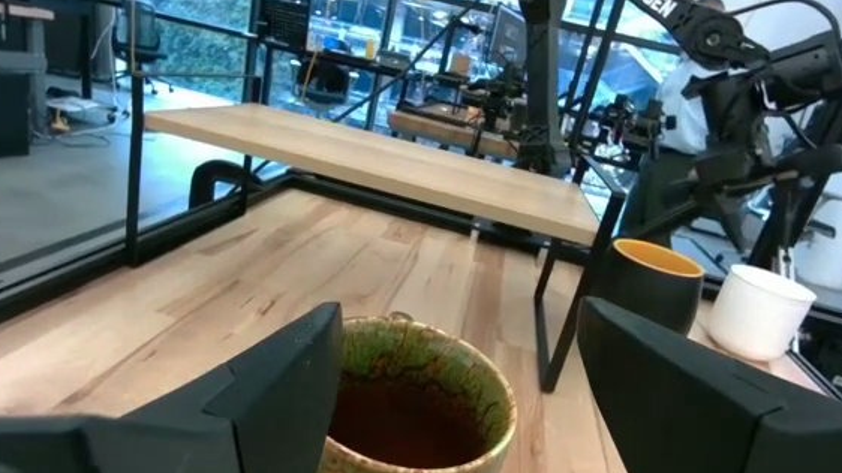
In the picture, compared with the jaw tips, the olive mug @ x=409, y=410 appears lower.
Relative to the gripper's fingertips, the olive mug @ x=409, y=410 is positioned 13 millimetres to the left, 117 millimetres down and 111 millimetres forward.
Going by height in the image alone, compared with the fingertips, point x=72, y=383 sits lower.
